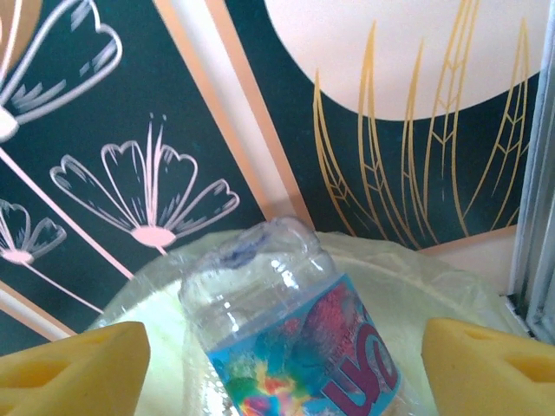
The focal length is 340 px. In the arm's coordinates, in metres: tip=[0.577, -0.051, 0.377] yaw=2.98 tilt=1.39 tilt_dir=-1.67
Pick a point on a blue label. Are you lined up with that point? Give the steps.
Blue label: at (295, 338)
Spot straight below the gripper: (326, 404)
Gap right in the picture ≈ -0.006 m
Gap up in the picture ≈ 0.018 m
Picture right, in the arm's axes = (cos(yaw), sin(yaw)) = (cos(2.98), sin(2.98)) = (-0.987, 0.161)
Picture up, in the arm's axes = (-sin(yaw), cos(yaw)) = (-0.161, -0.987)
Move = gap right × picture right + gap up × picture up = -0.006 × (-0.987, 0.161) + 0.018 × (-0.161, -0.987) = (0.003, -0.019) m
New position = tip + move = (0.577, -0.051) + (0.003, -0.019) = (0.580, -0.070) m
Distance to move = √(0.003² + (-0.019)²) = 0.019 m
Lined up (within 0.02 m)? 0.019 < 0.02, so yes
